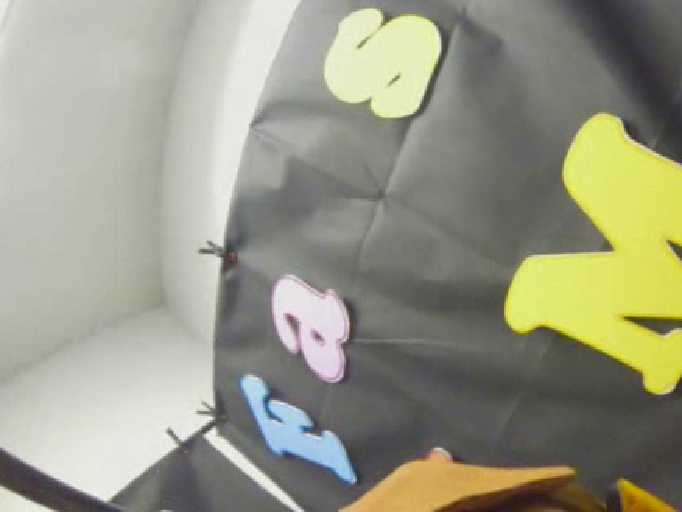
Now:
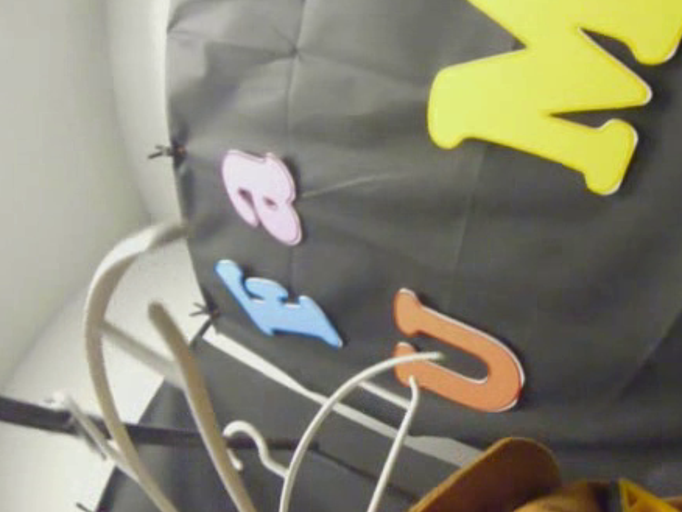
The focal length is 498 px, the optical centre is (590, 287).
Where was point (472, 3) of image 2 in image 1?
[572, 197]
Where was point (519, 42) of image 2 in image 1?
[608, 244]
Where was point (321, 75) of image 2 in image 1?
[404, 229]
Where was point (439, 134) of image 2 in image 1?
[514, 319]
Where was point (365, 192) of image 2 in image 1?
[422, 353]
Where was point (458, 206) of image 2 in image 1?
[515, 383]
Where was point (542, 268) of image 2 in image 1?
[585, 452]
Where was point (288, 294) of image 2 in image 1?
[312, 425]
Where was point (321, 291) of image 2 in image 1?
[349, 431]
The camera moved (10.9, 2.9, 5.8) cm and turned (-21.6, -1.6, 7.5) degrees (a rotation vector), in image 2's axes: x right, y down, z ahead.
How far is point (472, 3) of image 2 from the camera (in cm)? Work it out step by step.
Match in image 1: (572, 197)
Lens distortion: too large to triangulate
Depth by eye ≈ 54.3 cm
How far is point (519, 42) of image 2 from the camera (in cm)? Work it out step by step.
Match in image 1: (608, 244)
Lens distortion: too large to triangulate
Depth by eye ≈ 57.1 cm
